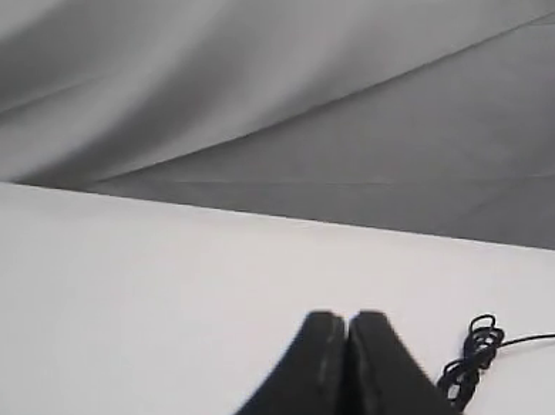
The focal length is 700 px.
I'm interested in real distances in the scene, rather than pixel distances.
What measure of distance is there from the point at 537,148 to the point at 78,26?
2.251 ft

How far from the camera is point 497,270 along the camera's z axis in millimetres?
630

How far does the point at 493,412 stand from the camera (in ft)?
1.56

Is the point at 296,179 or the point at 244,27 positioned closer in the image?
the point at 244,27

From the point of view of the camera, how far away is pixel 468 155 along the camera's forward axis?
1.00 metres

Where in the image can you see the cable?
(480,353)

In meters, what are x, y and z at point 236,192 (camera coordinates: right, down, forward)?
(-0.067, -0.025, 1.179)

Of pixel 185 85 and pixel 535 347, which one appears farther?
pixel 185 85

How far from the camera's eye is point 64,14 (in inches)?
41.46

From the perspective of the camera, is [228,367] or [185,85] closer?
[228,367]

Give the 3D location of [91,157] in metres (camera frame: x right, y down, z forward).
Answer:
(-0.303, -0.083, 1.185)

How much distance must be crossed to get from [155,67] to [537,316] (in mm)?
690

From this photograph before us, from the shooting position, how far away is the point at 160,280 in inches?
26.77

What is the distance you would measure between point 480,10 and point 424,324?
1.583 feet

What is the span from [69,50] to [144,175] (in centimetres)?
23.6

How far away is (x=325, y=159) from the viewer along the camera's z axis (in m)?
1.09

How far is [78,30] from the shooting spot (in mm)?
1066

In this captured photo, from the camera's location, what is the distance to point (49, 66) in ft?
3.68
